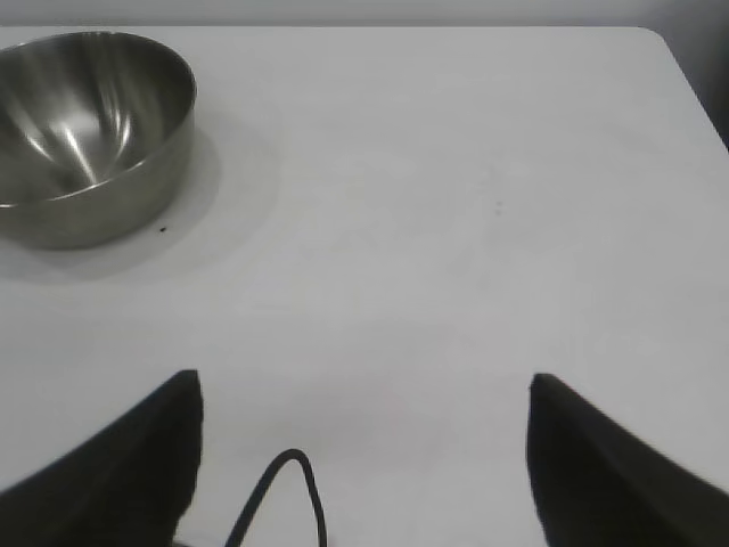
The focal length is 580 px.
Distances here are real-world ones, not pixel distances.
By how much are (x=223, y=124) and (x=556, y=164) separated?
293 millimetres

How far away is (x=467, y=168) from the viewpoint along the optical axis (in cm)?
48.7

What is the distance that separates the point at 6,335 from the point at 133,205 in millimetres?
115

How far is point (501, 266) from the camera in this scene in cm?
41.6

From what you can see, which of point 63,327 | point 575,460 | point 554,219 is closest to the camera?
point 575,460

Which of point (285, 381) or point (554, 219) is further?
point (554, 219)

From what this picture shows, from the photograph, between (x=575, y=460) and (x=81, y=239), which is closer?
(x=575, y=460)

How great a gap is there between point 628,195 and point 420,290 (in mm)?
193

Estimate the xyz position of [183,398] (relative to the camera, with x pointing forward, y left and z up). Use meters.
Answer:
(0.108, 0.034, -0.025)

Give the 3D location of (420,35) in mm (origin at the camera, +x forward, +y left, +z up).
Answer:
(630, -56, 242)

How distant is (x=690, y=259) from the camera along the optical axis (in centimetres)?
41.9

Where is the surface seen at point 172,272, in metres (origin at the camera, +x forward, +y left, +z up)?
(0.414, 0.138, -0.009)

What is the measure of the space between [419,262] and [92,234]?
0.227 meters

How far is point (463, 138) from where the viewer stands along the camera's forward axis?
51.4cm

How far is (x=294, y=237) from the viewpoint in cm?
43.6

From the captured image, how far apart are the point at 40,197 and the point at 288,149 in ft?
0.649

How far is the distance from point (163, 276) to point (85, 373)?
8.2 cm

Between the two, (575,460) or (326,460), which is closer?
(575,460)

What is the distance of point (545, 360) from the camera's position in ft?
1.198

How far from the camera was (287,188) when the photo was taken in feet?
1.548

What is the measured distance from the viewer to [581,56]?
60.0cm

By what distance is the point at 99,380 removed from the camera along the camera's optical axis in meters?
0.359

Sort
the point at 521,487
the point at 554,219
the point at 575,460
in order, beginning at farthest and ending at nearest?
the point at 554,219, the point at 521,487, the point at 575,460
